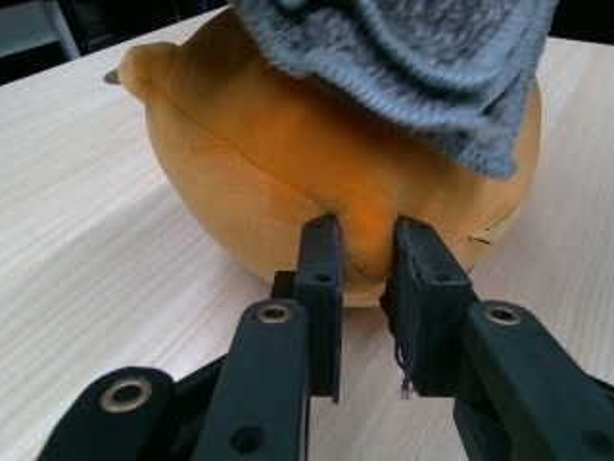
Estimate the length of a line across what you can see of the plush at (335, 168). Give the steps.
Real size ≈ 11.6 cm
Edges: (146, 122), (517, 213)
Size in the image = √((517 − 146)² + (213 − 122)²) = 382 px
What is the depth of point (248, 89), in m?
0.10
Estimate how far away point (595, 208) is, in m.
0.20
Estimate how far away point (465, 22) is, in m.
0.09
